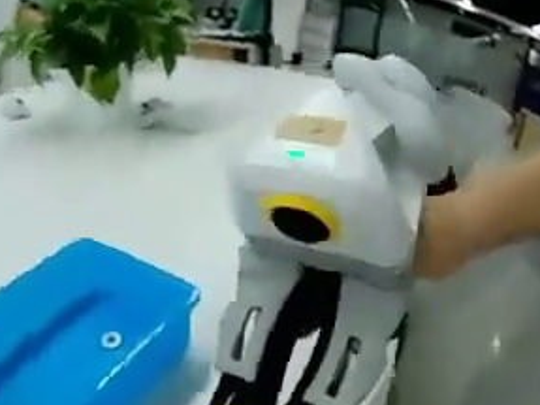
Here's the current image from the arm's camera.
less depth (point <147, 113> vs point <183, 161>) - point <183, 161>
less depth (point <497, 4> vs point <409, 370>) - point <409, 370>
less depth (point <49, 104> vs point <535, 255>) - point <535, 255>
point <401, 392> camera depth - 30.1 cm
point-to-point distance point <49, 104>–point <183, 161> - 53.8 cm
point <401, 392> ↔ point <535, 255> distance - 16.5 cm
